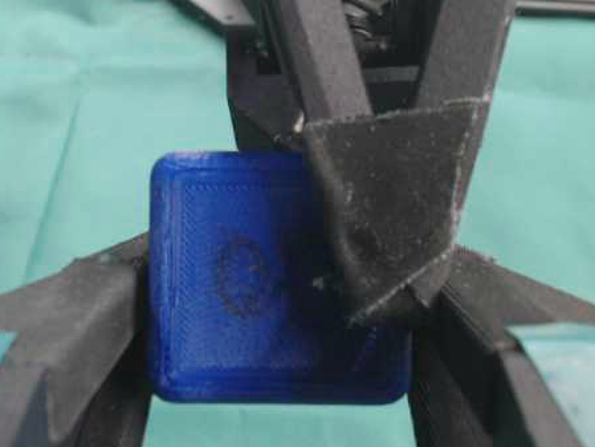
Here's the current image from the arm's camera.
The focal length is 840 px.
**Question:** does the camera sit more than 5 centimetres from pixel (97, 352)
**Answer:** yes

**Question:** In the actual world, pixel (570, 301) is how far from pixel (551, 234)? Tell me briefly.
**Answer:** It's about 41.6 centimetres.

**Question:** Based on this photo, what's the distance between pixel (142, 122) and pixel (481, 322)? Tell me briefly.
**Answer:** Around 46.7 centimetres, point to point.

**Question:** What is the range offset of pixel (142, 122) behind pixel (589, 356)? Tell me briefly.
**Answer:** I'd say 45.7 centimetres.

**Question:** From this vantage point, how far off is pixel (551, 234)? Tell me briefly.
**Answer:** Somewhere near 51.9 centimetres.

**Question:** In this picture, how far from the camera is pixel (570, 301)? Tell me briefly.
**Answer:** 11.9 centimetres or so.

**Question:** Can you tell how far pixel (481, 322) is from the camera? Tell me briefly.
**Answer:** Roughly 11.2 centimetres.

